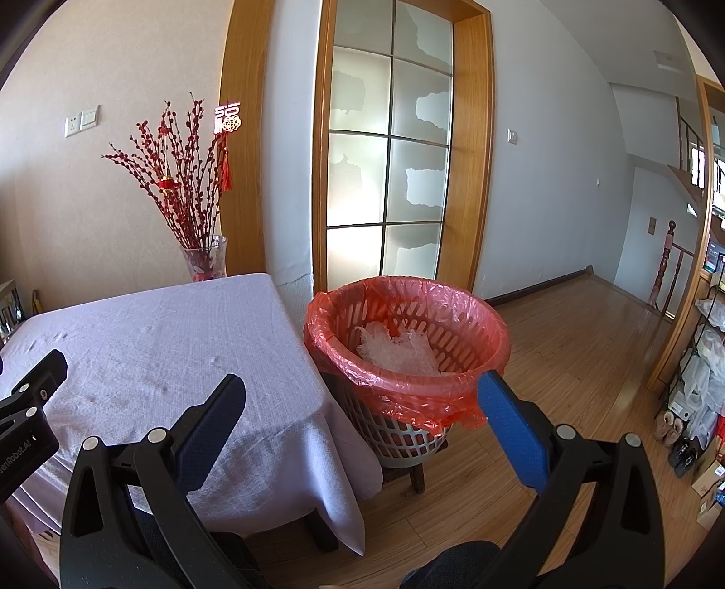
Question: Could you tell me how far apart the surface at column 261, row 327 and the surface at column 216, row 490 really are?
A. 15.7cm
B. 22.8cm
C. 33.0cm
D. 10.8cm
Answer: B. 22.8cm

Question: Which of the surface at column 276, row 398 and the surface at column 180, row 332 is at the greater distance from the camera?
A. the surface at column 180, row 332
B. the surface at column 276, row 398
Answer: A. the surface at column 180, row 332

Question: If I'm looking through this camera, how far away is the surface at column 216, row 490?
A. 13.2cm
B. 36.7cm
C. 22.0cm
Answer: C. 22.0cm

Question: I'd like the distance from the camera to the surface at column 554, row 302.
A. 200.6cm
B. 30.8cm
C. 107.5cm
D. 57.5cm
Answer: A. 200.6cm

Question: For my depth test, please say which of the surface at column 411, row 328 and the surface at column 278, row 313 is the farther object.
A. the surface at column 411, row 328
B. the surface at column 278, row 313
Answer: A. the surface at column 411, row 328

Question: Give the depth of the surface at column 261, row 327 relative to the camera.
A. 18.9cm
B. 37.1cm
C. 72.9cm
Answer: B. 37.1cm

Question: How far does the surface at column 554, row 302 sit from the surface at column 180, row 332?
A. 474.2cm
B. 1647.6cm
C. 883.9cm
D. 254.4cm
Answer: D. 254.4cm

